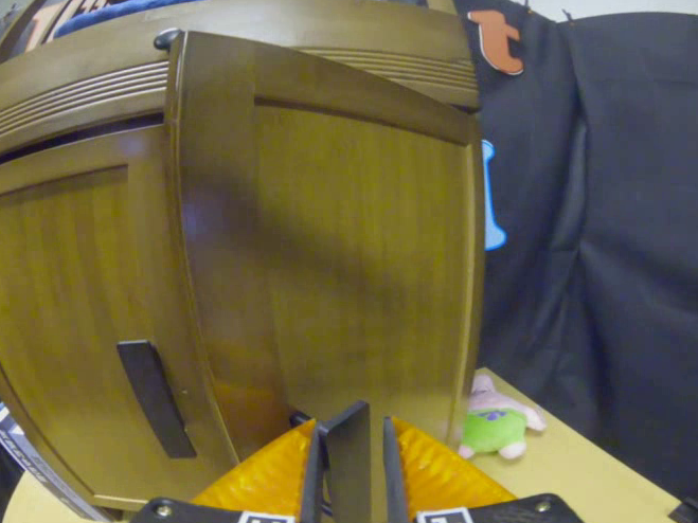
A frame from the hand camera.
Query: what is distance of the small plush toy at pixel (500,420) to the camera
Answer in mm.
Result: The distance between the lens and the small plush toy at pixel (500,420) is 480 millimetres.
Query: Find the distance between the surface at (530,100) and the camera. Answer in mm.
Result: The depth of the surface at (530,100) is 731 millimetres.
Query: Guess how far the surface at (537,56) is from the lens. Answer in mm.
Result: The surface at (537,56) is at a depth of 721 millimetres.
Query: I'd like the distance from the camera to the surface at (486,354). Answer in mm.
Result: Seen from the camera, the surface at (486,354) lies at a depth of 856 millimetres.
